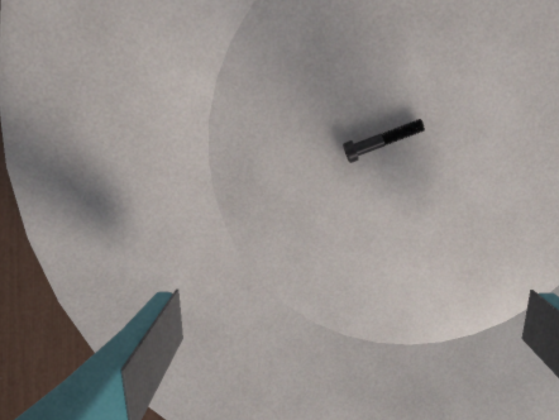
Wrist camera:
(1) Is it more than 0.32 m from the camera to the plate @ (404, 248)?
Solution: nope
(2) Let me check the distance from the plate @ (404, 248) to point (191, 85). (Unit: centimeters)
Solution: approximately 8.0 cm
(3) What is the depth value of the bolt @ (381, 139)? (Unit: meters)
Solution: approximately 0.116 m
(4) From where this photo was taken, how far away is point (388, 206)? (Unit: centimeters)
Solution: approximately 12.6 cm
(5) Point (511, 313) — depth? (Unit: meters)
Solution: approximately 0.132 m
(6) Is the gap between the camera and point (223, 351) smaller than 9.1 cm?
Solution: nope
